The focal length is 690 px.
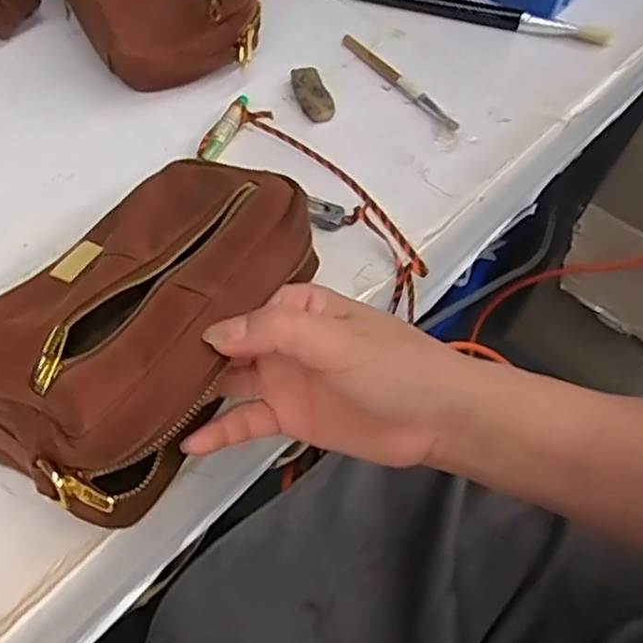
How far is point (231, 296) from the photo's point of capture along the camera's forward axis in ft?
0.97

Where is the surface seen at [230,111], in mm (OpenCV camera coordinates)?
(-66, -151, 487)

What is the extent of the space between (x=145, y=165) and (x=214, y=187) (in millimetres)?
133

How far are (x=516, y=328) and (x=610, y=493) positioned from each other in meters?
0.90

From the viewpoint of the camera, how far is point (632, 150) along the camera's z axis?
3.203ft

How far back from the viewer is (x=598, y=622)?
0.47 m

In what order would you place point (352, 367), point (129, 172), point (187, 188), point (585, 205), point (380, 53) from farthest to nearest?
point (585, 205), point (380, 53), point (129, 172), point (187, 188), point (352, 367)

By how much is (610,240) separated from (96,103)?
81.8 centimetres

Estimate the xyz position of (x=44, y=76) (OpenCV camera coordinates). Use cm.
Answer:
(-21.1, -18.6, 50.5)

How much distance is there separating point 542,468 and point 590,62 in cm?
39.8

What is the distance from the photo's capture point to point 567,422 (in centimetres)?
31.7

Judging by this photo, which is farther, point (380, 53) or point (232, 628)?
point (380, 53)

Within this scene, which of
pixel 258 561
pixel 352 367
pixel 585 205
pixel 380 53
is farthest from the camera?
pixel 585 205

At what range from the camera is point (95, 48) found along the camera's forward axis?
0.51 m

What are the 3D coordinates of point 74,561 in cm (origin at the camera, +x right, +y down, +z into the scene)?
(-11.3, 10.9, 30.5)

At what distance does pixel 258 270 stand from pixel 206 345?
4.5 centimetres

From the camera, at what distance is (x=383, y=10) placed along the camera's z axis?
23.46 inches

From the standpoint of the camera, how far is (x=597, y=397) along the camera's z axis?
1.124ft

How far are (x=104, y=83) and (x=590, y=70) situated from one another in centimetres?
39.0

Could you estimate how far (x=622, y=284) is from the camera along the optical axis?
1055 millimetres

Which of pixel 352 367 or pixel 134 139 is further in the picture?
pixel 134 139

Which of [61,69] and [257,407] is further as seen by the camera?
[61,69]

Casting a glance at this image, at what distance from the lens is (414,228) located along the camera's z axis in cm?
45.1
